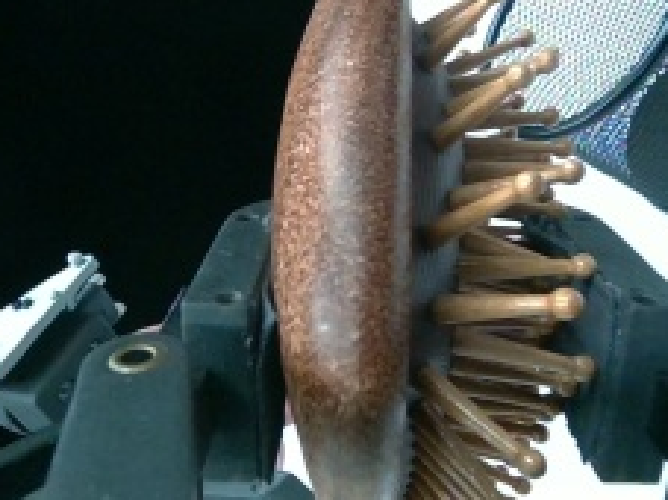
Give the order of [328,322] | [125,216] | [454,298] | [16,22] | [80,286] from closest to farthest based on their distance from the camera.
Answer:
1. [328,322]
2. [454,298]
3. [80,286]
4. [16,22]
5. [125,216]

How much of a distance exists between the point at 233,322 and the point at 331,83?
0.029 meters

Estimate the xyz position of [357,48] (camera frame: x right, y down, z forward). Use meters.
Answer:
(0.002, -0.021, 0.065)

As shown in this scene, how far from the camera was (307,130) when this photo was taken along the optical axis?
6.5 centimetres

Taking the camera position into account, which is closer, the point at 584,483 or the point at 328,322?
the point at 328,322

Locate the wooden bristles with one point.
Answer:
(498, 301)

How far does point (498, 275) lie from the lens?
0.087 m

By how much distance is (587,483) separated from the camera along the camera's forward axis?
0.270 meters

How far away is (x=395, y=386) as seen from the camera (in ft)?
0.210

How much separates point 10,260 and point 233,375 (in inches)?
50.30

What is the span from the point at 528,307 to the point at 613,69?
0.690 feet

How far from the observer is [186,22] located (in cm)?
132.3

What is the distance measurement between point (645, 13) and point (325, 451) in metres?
0.233

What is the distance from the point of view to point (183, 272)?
4.569 feet

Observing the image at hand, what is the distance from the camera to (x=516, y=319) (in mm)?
86

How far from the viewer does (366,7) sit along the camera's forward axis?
0.220 feet

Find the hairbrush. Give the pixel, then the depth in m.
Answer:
[345, 225], 0.062 m

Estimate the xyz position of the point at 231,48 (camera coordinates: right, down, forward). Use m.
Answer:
(-0.225, -0.442, 1.383)

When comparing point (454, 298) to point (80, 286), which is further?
point (80, 286)
